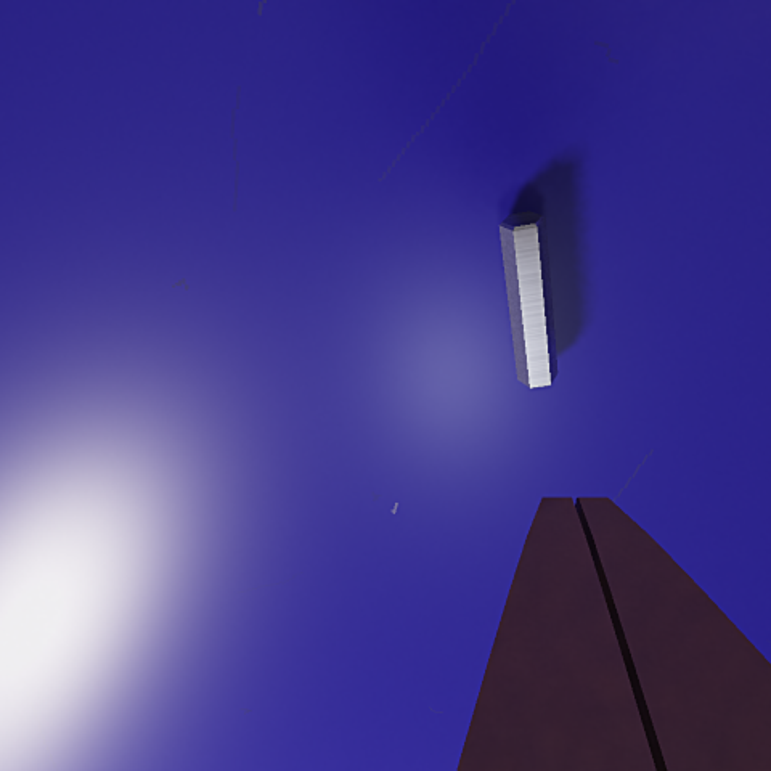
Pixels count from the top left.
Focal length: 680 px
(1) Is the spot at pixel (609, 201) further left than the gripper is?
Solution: nope
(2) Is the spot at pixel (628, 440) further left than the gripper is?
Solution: nope
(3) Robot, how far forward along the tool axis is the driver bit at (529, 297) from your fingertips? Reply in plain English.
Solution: To be level with the driver bit at (529, 297), the gripper must still advance 1.6 in.
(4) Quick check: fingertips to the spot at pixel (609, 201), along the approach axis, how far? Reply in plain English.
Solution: The fingertips would draw level with the spot at pixel (609, 201) after a forward move of 1.9 in.
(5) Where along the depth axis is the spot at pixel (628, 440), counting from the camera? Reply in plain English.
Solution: The spot at pixel (628, 440) is at a depth of 5.8 in.
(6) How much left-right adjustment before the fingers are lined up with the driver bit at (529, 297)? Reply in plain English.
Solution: The lateral move that lines the hand up with the driver bit at (529, 297) is 0.1 in left.
